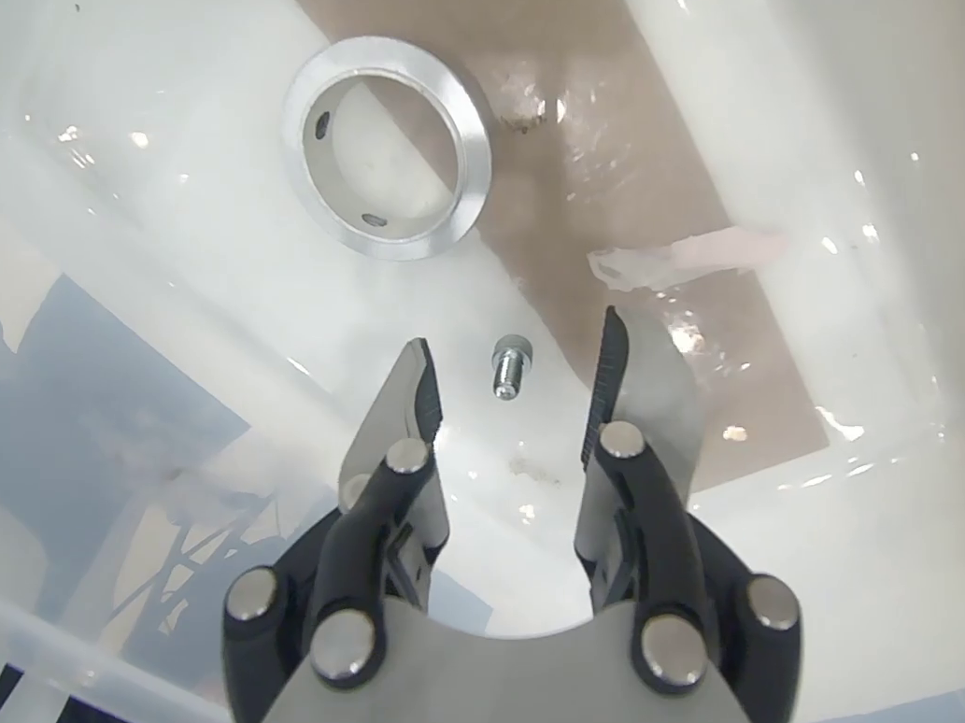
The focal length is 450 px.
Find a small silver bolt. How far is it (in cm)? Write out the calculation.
Pixel: (505, 370)
Edge pixels: (500, 399), (518, 336)
Apparent span = sqrt((518 - 500)^2 + (399 - 336)^2) = 66 px
Real span: about 2.1 cm
Distance from the camera = focal length * real span / apparent span = 450 * 2.1 / 66 = 14.3 cm
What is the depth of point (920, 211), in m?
0.11
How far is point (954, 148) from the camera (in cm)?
10.4
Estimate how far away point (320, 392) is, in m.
0.16
